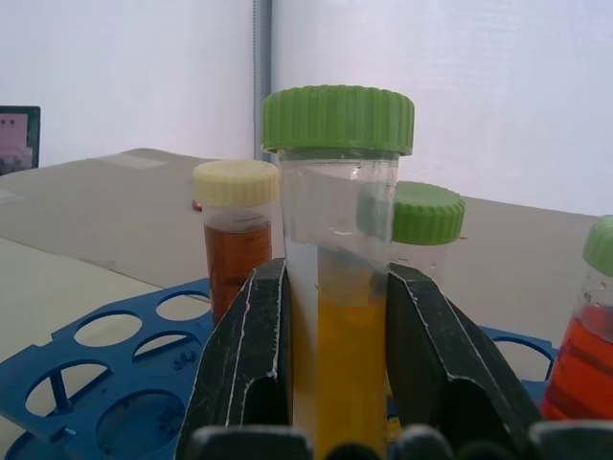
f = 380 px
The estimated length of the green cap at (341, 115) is 30 millimeters.
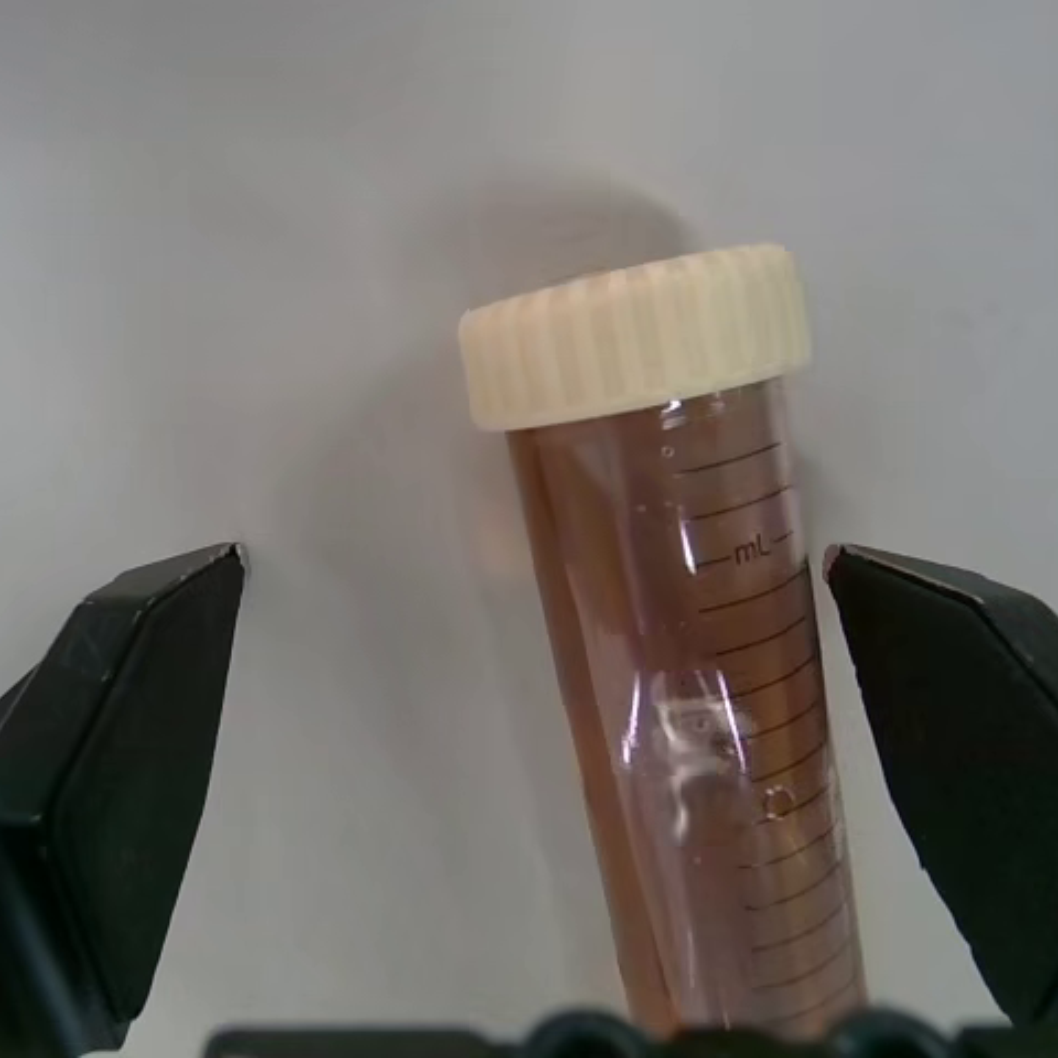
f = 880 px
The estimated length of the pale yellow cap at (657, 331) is 35 millimeters.
